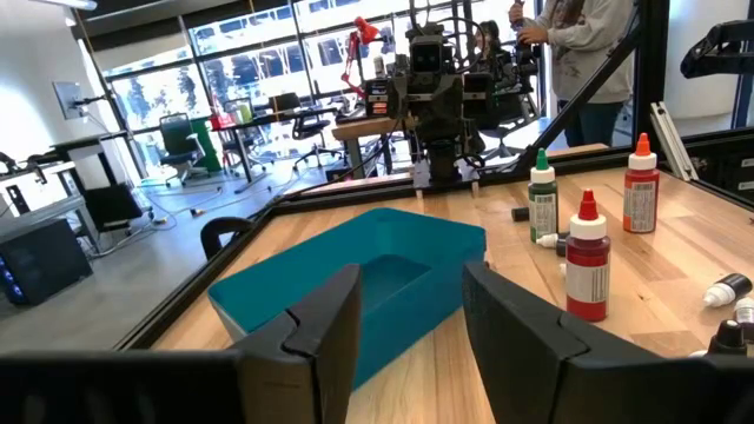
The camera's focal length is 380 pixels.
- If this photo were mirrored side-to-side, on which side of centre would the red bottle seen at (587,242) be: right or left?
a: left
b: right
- a
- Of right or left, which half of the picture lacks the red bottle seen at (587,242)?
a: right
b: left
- b
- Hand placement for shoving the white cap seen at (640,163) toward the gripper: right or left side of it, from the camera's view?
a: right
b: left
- a
